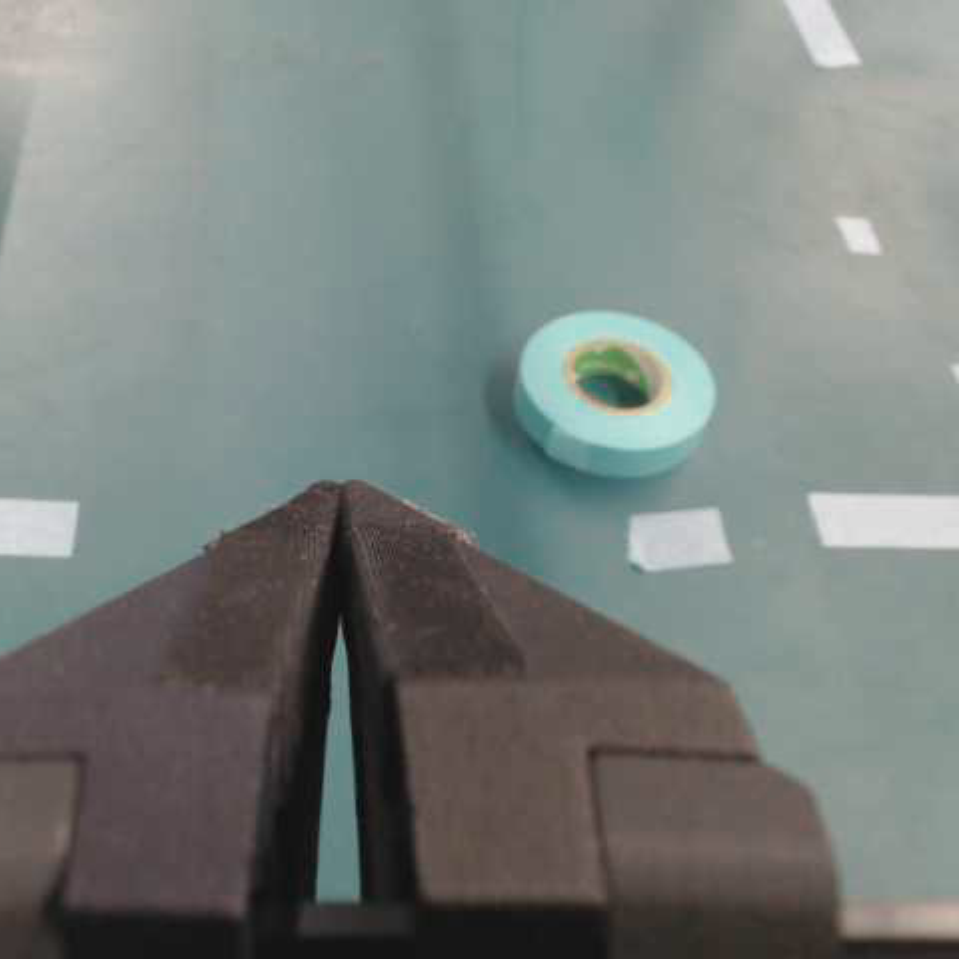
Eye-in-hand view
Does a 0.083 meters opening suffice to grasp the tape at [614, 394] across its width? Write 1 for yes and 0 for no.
1
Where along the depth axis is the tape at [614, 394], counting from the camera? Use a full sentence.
The tape at [614, 394] lies at roughly 37 centimeters from the camera.
